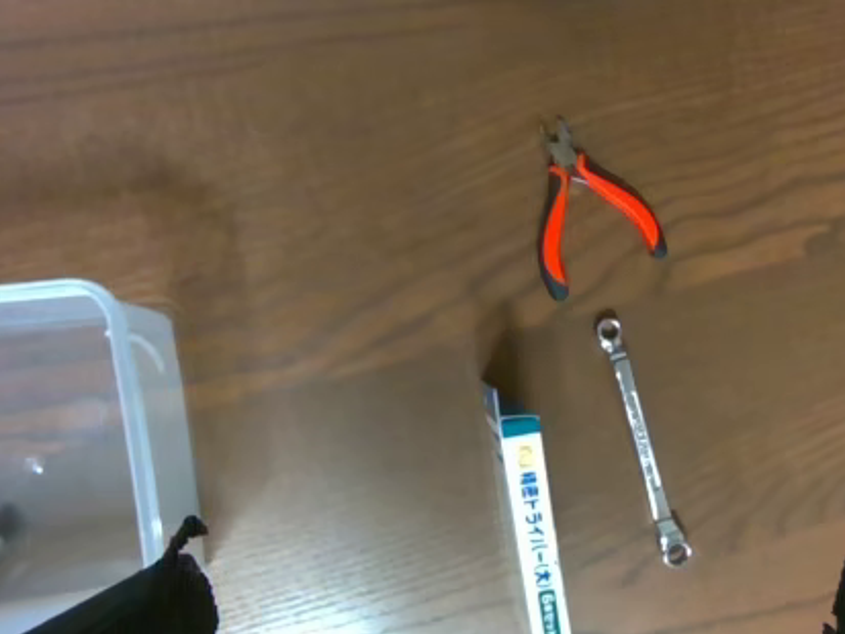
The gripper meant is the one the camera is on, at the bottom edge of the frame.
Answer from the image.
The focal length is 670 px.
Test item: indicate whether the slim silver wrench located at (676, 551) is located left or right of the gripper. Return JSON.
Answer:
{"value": "right"}
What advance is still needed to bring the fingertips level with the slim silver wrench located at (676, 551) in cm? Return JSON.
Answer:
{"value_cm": 27.1}
